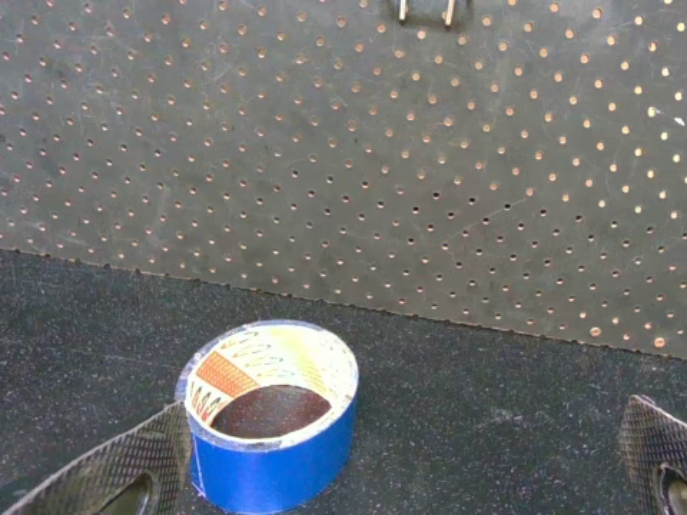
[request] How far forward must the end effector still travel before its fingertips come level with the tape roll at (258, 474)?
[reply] roughly 6.7 cm
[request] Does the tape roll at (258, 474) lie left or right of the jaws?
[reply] left
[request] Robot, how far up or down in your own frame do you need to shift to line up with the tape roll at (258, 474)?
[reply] 11.2 cm down
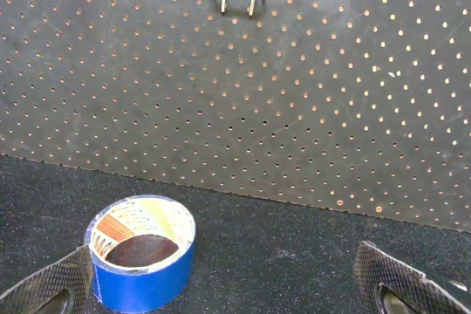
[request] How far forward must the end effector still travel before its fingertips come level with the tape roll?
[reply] roughly 6.7 cm
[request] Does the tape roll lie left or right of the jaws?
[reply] left
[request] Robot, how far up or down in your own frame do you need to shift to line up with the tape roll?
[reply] 11.2 cm down
